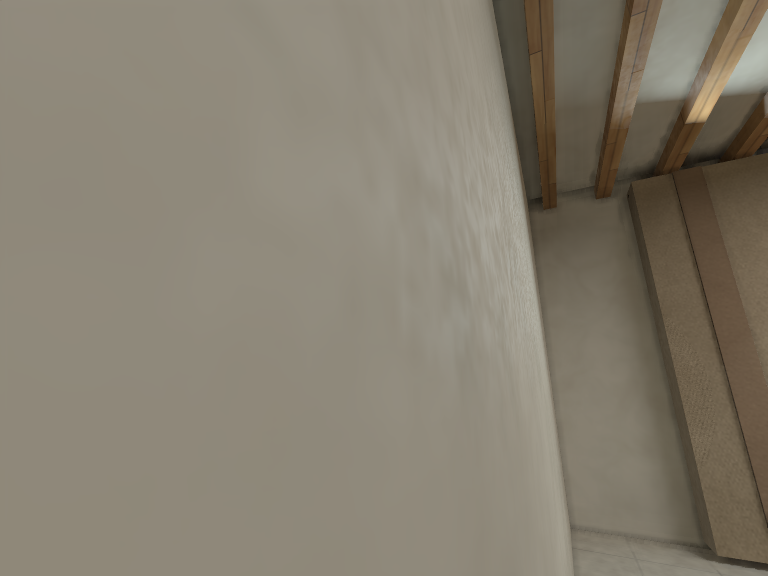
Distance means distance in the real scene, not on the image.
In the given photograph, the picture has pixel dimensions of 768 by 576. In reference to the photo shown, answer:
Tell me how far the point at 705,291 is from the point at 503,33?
8.225 feet

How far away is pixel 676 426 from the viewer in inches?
111.10

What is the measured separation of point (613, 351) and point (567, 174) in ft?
5.708

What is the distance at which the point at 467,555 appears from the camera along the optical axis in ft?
0.751

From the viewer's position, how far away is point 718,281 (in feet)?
8.913

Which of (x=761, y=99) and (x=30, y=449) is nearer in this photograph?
(x=30, y=449)

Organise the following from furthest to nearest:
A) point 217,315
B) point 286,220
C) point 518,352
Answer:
point 518,352
point 286,220
point 217,315

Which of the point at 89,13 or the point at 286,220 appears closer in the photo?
the point at 89,13

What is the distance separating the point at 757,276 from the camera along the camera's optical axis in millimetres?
2637

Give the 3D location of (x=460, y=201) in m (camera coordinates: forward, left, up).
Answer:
(0.359, -0.080, 0.090)

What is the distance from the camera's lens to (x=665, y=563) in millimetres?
2368

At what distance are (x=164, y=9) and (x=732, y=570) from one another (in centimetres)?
376.0

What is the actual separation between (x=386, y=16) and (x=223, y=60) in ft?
0.570

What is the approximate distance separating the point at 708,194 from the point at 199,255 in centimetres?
402.1

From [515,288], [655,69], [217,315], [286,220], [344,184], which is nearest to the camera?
[217,315]

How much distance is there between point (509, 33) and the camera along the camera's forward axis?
2034 mm

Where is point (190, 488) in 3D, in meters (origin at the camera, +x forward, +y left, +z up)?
(0.069, 0.039, -0.040)

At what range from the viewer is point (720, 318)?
265.6 cm

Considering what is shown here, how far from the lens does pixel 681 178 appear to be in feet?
9.849

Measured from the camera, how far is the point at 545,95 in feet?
7.450

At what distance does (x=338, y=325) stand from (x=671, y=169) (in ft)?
13.220

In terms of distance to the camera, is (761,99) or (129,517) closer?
(129,517)

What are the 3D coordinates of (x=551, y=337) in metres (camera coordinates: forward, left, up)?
(3.393, -1.654, -0.489)
